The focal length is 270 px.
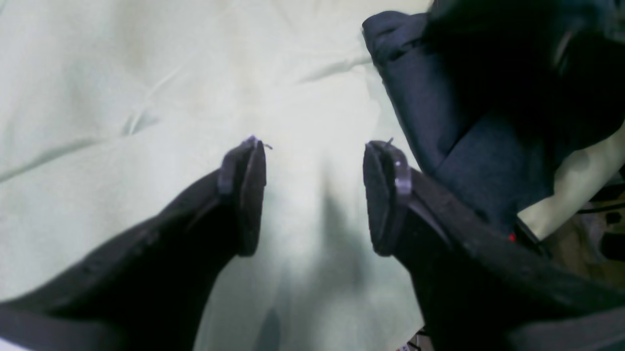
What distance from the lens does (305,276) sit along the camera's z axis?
189 millimetres

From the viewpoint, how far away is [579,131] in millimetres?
237

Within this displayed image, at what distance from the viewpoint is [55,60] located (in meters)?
0.189

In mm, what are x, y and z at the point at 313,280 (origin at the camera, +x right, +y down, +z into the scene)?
(-3, 73, 189)

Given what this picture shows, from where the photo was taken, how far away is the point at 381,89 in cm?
23.0

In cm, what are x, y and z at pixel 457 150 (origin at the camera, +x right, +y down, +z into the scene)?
(11.5, -2.3, 21.8)

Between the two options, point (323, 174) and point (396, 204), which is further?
point (323, 174)

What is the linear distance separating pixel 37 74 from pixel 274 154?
17.8 centimetres

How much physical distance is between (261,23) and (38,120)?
177mm

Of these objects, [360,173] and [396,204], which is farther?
[360,173]

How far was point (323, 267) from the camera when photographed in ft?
0.628

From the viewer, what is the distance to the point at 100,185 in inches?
7.02

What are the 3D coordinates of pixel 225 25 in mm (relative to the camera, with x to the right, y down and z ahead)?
(-76, -126, 218)

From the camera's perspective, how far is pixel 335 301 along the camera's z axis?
18.8 centimetres

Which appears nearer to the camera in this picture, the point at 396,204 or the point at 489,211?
the point at 396,204

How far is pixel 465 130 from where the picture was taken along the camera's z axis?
0.744ft

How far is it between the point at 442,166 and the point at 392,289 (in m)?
0.105

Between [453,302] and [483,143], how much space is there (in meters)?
0.198

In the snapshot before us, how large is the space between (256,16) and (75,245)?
21.6cm

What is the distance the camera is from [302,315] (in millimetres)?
182

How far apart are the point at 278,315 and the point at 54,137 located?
0.645 ft
